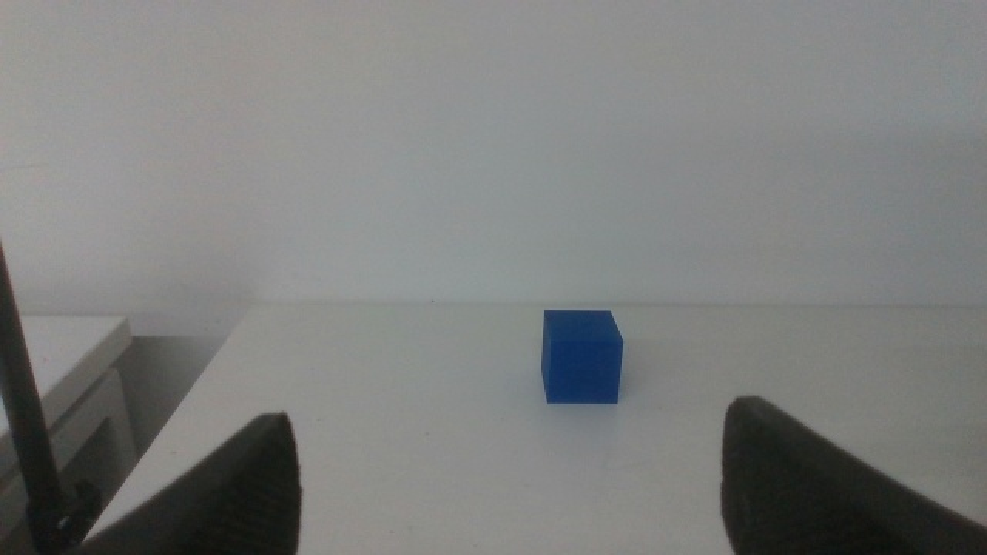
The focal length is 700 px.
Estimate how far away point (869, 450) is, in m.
0.451
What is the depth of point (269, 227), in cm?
63.5
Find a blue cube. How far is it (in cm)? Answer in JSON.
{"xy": [580, 336], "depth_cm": 48.8}
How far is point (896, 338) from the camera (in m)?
0.599
